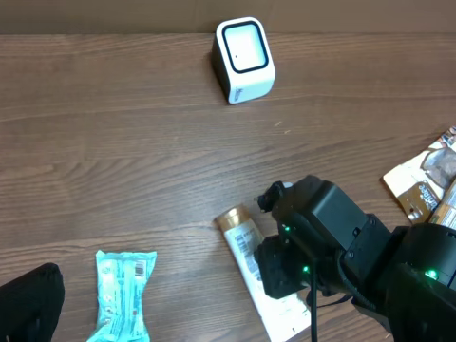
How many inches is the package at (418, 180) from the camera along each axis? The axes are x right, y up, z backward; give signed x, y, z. (14.7, -0.7, -22.7)
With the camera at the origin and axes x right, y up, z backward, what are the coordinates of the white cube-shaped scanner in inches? (1.5, 7.4, -20.8)
